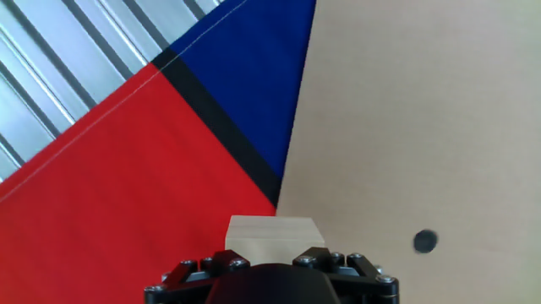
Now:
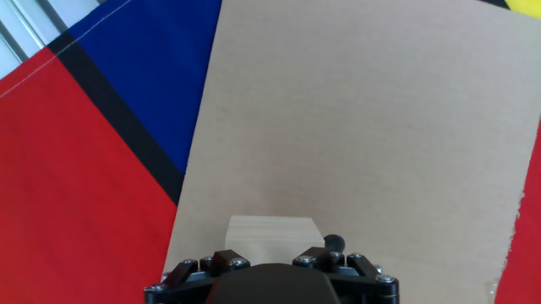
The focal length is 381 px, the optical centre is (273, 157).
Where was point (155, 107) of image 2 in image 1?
[252, 115]
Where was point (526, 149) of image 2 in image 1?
out of view
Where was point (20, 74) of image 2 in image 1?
[126, 90]
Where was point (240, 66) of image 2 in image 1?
[331, 71]
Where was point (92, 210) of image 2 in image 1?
[198, 214]
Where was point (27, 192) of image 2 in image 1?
[138, 200]
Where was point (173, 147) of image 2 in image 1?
[270, 152]
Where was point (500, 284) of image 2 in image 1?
out of view
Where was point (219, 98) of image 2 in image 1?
[312, 103]
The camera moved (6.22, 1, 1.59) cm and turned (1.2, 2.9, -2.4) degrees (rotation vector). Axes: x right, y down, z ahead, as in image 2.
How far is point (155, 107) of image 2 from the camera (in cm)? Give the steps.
Match in image 1: (252, 115)
Lens distortion: small
Corrected for the turn = (252, 115) rotated by (-1.2, -2.9, 2.4) degrees = (234, 122)
Disparity in x = 234 − 155 = 79 px
Pixels from centre = 234 − 273 = -39 px
Depth = (focal length × move right − pixels from centre × move ahead) ÷ disparity = (381 × 6.22 − (-39) × 1.59) ÷ 79 = (2369.82 − (-62.01)) ÷ 79 = 2431.83 ÷ 79 = 30.8 cm
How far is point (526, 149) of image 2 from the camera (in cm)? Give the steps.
Match in image 1: out of view, so can't triangulate
Estimated depth ≈ 33.4 cm
